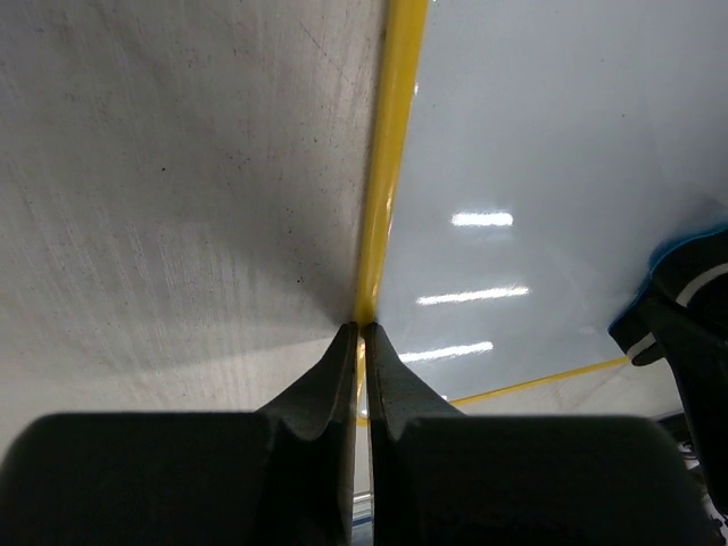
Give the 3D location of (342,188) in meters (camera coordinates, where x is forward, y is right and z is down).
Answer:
(0.107, -0.004, -0.023)

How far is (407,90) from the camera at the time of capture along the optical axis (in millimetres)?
90

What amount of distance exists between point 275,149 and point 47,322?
7.6cm

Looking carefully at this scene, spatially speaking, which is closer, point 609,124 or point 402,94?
point 402,94

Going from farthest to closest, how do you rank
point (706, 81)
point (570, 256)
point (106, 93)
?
1. point (570, 256)
2. point (706, 81)
3. point (106, 93)

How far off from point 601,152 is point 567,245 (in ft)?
0.12

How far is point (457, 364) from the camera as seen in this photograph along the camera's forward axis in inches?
7.56

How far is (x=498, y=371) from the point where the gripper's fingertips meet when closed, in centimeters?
9.4

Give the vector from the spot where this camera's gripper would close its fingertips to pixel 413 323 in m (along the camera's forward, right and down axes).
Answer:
(0.008, 0.021, -0.003)

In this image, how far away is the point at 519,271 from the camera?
0.15 m

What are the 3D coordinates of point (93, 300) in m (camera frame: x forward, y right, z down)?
(0.113, -0.067, 0.004)

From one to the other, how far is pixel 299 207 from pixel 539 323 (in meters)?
0.12

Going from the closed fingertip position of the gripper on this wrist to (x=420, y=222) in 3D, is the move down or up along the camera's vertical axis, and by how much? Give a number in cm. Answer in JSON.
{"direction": "up", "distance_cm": 3.3}

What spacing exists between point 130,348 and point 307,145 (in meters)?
0.08

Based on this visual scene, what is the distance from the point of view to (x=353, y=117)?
0.09 metres

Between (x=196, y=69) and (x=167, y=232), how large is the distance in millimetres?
39

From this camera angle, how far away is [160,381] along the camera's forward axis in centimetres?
14.8

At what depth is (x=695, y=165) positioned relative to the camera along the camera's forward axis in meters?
0.13

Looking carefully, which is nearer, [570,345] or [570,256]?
[570,256]

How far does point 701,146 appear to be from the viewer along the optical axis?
12.5 cm

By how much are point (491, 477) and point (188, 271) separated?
10.0 cm

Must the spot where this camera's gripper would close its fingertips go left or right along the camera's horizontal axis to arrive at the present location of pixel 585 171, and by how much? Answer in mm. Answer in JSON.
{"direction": "right", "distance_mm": 64}

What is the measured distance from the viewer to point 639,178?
0.423 ft

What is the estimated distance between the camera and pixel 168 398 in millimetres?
157

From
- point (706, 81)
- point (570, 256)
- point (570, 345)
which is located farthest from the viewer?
point (570, 345)

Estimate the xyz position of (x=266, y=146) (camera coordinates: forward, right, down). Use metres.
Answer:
(0.093, -0.020, -0.029)

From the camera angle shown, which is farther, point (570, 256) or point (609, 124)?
point (570, 256)
